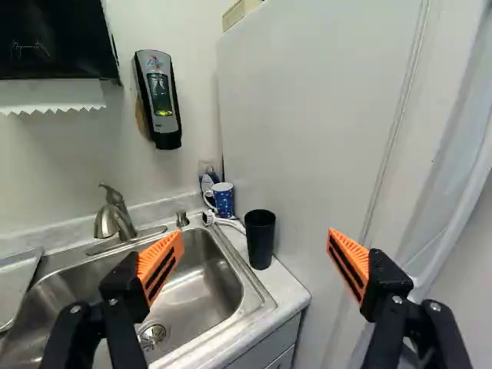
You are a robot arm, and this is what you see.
Along whichever side is longest, how long is the tall black cup in cm? Just the number.
18.0
How wide is the tall black cup, so I know how far to open the claw in cm? Just the number.
7.4
Am I right that the soap dispenser is wider than 5 centimetres?
Yep.
Checking: how far is the paper towel holder from my camera right now in cm? Just the number.
33.9
How much distance separates the camera from the soap dispenser in cm? Just the number.
57.5
